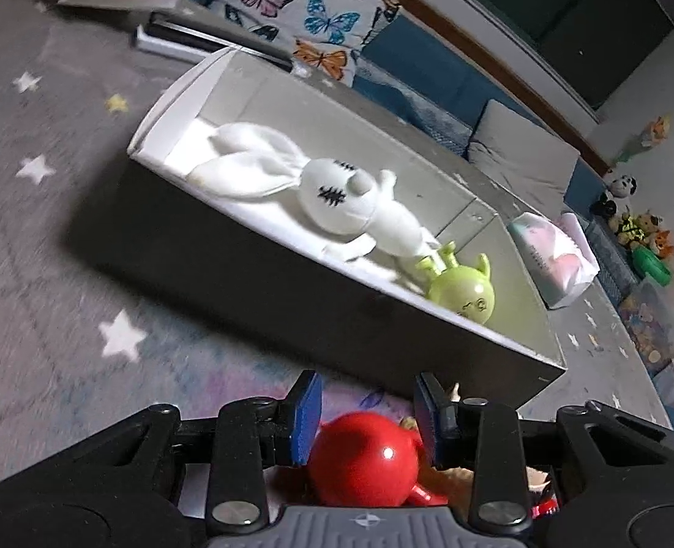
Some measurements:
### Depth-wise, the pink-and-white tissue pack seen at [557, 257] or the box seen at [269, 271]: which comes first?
The box

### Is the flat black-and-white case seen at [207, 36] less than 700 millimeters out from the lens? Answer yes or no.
Yes

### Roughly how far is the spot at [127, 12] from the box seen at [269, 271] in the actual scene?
418 millimeters

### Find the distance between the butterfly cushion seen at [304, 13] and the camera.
1495 millimeters

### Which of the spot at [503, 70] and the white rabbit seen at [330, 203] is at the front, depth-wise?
The white rabbit seen at [330, 203]

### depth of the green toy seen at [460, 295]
321 millimeters

